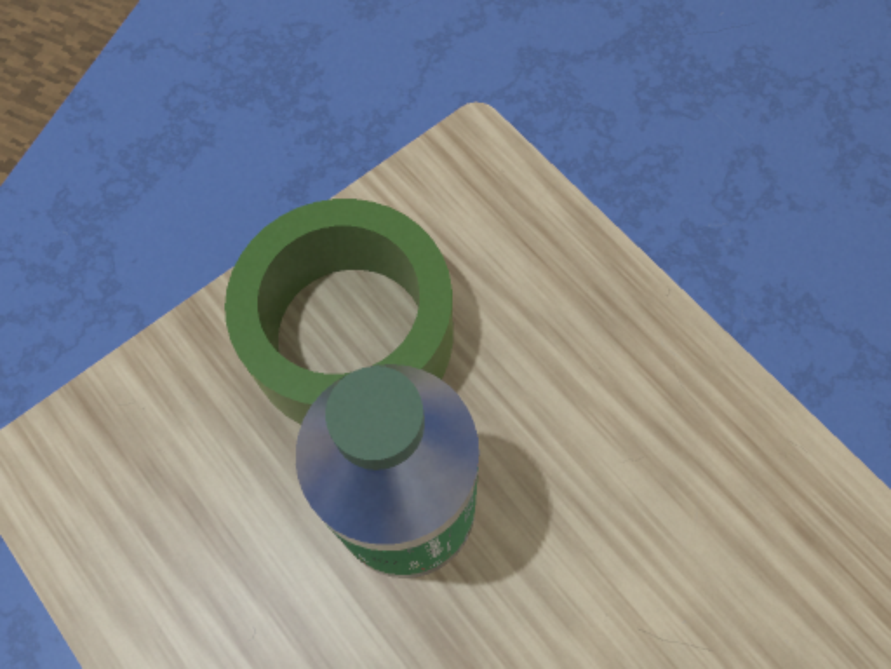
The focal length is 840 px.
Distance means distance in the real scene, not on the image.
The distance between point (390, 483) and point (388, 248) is 0.17 m.
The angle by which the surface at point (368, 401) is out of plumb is 90 deg.
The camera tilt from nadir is 22 deg.
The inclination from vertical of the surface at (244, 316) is 90 deg.
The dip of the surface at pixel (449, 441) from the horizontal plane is 57 deg.
